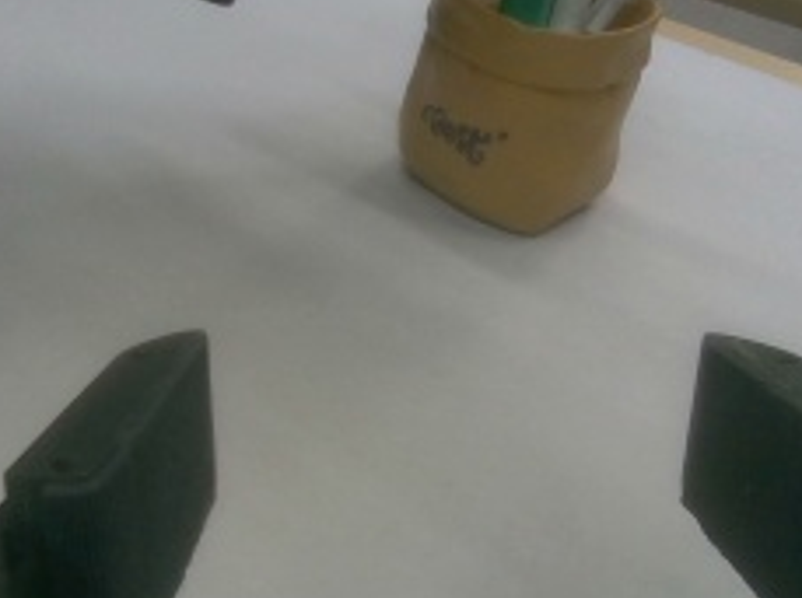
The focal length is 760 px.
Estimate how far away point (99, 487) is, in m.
0.066
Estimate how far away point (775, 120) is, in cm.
38.3
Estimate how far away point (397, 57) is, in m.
0.399
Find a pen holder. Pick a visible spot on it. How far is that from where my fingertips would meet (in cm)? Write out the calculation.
Where the fingertips would meet: at (440, 373), depth ≈ 11.2 cm
Pen holder: at (520, 96), depth ≈ 25.0 cm
Ahead = object depth - fingertip depth = 25.0 - 11.2 = 13.8 cm
Right of the fingertips ≈ 3.7 cm
Down from the fingertips ≈ -8.3 cm
Straight-line distance = √(ahead² + right² + down²) = √(13.8² + 3.7² + (-8.3)²) = 16.5 cm
